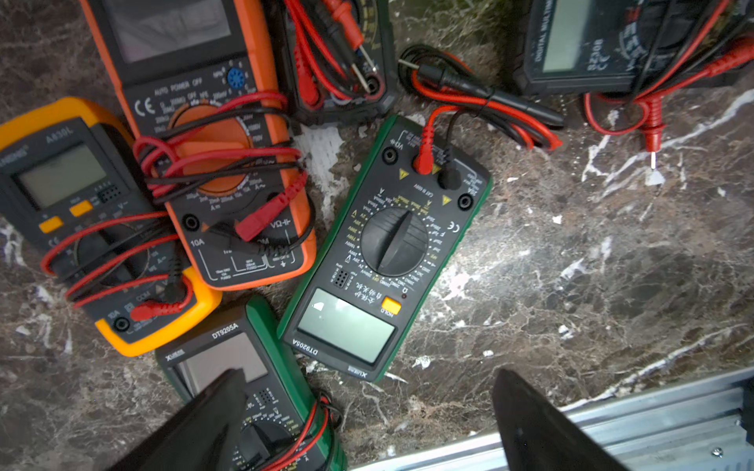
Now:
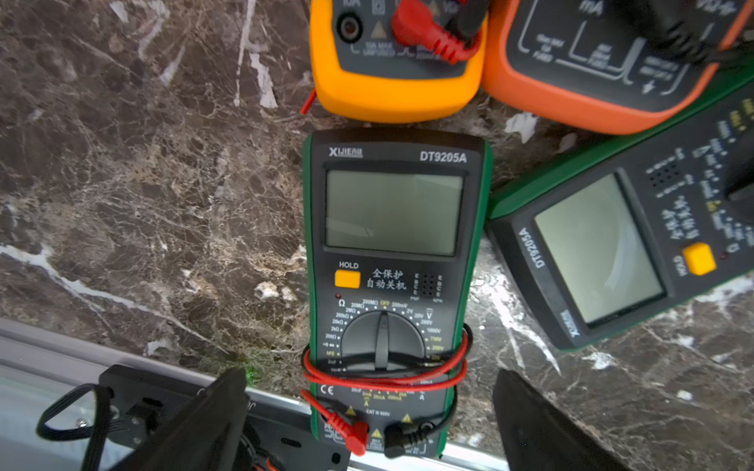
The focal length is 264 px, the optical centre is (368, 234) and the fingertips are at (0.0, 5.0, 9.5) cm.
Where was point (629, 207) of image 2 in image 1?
[339, 298]
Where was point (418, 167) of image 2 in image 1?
[217, 340]
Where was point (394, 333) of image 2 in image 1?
[268, 431]
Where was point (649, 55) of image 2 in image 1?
[271, 253]
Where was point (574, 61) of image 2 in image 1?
[241, 272]
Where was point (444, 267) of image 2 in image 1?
[266, 382]
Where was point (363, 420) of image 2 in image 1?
out of view
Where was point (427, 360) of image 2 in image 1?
[294, 436]
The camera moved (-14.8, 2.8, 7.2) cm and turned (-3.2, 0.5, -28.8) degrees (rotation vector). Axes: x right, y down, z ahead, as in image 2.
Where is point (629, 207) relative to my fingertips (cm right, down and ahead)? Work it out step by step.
Same point in image 1: (339, 298)
Lens distortion: small
With the camera's turn undone = (339, 298) rotated by (3.2, -0.5, 28.8) degrees = (314, 261)
Disparity in x = 314 − 629 = -315 px
Pixels from centre = 314 − 368 = -54 px
Depth = (focal length × move right − pixels from centre × move ahead) ÷ disparity = (264 × (-14.8) − (-54) × 7.2) ÷ (-315) = (-3907.2 − (-388.8)) ÷ (-315) = -3518.4 ÷ (-315) = 11.2 cm
Right of the camera = (x − centre x) × depth ÷ focal length = (629 − 368) × 11.2 ÷ 264 = 11.1 cm
Down from the camera = (y − centre y) × depth ÷ focal length = (207 − 234) × 11.2 ÷ 264 = -1.1 cm
Offset = (right, down, depth) − fingertips = (11.1, -1.1, 11.2) − (0.0, 5.0, 9.5) = (11.1, -6.1, 1.7) cm
Is that point where the fingertips would close? no
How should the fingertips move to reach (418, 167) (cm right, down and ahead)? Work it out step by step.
Same point in image 1: (217, 340)
Lens distortion: small
With the camera's turn undone = (217, 340) rotated by (3.2, -0.5, 28.8) degrees = (187, 239)
Disparity in x = 187 − 418 = -231 px
Pixels from centre = 187 − 368 = -181 px
Depth = (focal length × move right − pixels from centre × move ahead) ÷ disparity = (264 × (-14.8) − (-181) × 7.2) ÷ (-231) = (-3907.2 − (-1303.2)) ÷ (-231) = -2604 ÷ (-231) = 11.3 cm
Right of the camera ≈ 2.2 cm
Down from the camera ≈ -2.7 cm
Offset = (right, down, depth) − fingertips = (2.2, -2.7, 11.3) − (0.0, 5.0, 9.5) = (2.2, -7.7, 1.8) cm
Is that point where the fingertips would close? no
